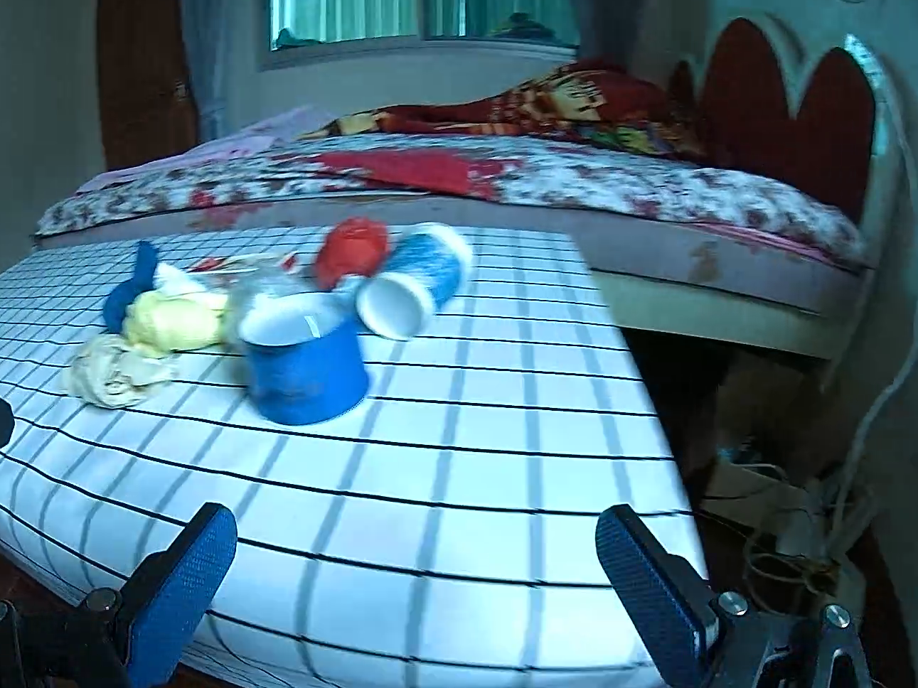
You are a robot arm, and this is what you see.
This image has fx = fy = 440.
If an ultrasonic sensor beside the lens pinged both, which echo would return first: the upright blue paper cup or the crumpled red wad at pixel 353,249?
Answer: the upright blue paper cup
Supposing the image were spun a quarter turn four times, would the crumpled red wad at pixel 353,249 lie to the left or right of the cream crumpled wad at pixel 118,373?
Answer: right
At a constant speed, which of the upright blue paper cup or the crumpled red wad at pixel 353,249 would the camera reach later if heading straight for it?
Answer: the crumpled red wad
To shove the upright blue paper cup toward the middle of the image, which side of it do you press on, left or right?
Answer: left
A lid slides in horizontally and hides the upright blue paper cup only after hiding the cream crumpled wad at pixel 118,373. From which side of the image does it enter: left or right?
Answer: left
